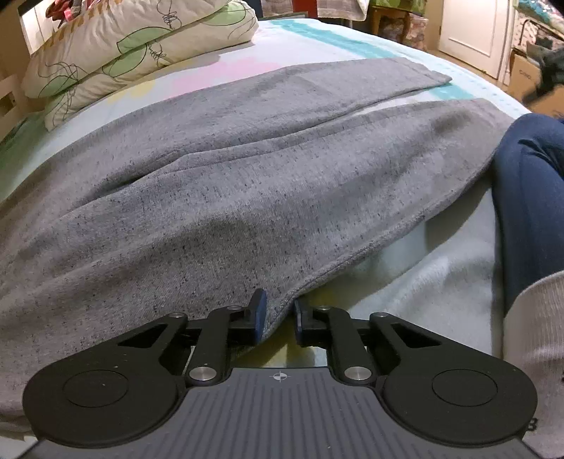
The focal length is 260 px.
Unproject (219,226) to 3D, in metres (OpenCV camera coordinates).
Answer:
(-0.040, -0.007, 0.176)

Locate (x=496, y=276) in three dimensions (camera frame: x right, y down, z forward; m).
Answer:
(0.174, 0.031, 0.155)

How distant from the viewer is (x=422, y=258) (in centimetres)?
17.3

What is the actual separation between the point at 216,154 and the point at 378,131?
16.3 cm

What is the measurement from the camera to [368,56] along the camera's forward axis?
429mm

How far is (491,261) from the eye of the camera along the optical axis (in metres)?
0.162

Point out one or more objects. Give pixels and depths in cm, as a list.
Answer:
- pale bed sheet [423,290]: 15.7 cm

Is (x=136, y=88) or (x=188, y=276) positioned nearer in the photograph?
(x=188, y=276)

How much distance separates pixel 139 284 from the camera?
158mm

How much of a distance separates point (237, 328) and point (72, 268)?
0.174m

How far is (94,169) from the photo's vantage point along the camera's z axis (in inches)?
9.43

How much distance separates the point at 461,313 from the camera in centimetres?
14.5

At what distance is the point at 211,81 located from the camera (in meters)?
0.396

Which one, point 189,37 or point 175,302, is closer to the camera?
point 175,302

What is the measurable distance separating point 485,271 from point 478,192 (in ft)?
0.308

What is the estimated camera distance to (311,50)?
1.560ft

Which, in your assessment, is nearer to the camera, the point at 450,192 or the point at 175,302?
the point at 175,302

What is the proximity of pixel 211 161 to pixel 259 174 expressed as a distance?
0.051 metres
